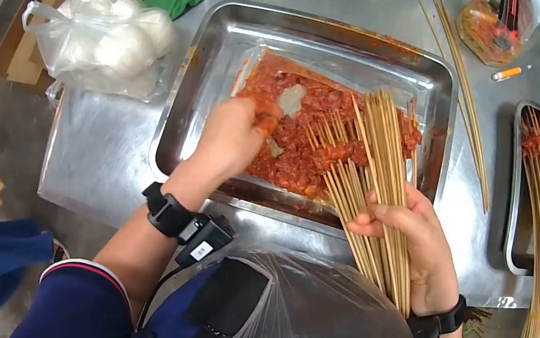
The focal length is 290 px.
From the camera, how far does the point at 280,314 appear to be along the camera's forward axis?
0.19 meters

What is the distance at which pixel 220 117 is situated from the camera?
0.31 m

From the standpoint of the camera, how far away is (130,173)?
0.42m

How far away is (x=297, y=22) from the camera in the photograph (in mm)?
414

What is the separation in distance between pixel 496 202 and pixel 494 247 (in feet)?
0.24

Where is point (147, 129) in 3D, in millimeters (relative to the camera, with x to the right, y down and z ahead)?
(-193, -63, 434)

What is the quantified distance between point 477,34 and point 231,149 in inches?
17.72

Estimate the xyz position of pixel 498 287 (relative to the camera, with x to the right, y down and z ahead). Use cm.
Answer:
(38.1, 19.4, 34.9)

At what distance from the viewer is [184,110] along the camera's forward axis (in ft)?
1.32

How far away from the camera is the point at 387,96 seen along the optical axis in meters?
0.26

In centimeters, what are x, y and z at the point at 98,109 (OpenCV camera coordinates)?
(-29.6, -10.4, 43.9)

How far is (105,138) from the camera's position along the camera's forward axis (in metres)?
0.43

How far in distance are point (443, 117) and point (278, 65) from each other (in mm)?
250

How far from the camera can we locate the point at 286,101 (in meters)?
0.42

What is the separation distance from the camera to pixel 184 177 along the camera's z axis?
0.29m

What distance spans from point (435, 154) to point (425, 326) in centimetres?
23.4

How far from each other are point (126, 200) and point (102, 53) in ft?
0.73
